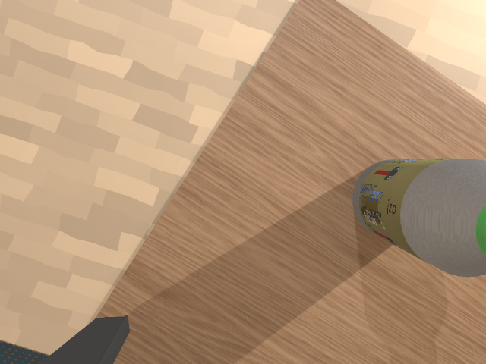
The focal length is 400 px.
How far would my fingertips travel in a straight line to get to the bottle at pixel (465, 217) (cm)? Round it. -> 9 centimetres
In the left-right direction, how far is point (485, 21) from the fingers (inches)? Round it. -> 5 inches to the right
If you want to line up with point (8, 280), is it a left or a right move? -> left
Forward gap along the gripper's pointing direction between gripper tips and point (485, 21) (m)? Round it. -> 0.21 metres
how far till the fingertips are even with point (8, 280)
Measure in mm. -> 146 millimetres
